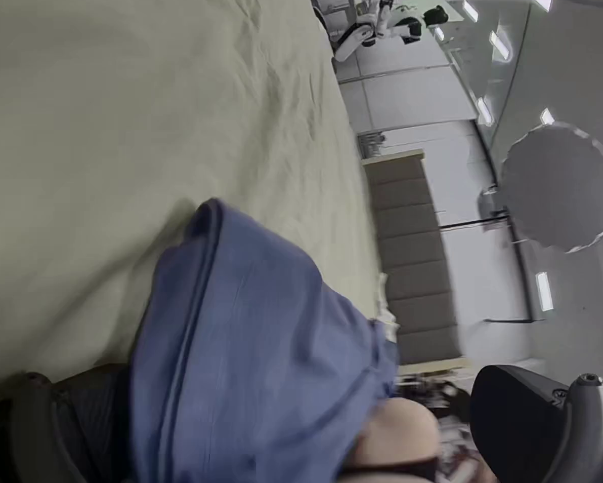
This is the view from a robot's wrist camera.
What is the depth value of point x=263, y=115, in m? Just the number.
0.23
Camera-to-point x=344, y=44 range, in m? Just the number.
2.35
Any idea how far point x=252, y=12 is from point x=413, y=55, in m? Just the number.
4.18
What's the length of the vector from point x=490, y=64 to point x=487, y=175, in m? Just the number.
3.60
Estimate, in the real 3D scene, the distance from point x=263, y=115 to point x=344, y=44. Answer in m. Just the number.
2.83
Point x=490, y=64 — depth, in m? Just the number.
6.36
How far does the camera sit from point x=555, y=297, in m? Just the number.
4.76
Which sits further from the lens, point x=413, y=55 or point x=487, y=175?
point x=487, y=175
